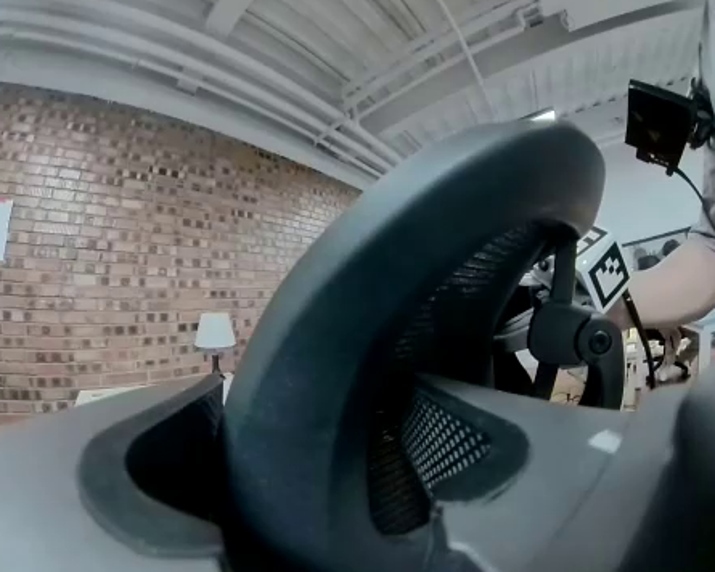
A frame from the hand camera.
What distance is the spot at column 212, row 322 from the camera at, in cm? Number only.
110.1

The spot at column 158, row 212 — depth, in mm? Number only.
996

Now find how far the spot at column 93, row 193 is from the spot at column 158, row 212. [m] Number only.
0.363

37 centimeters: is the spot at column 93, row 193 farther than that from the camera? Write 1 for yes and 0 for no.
1

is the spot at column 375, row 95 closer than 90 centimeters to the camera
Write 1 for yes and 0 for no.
0

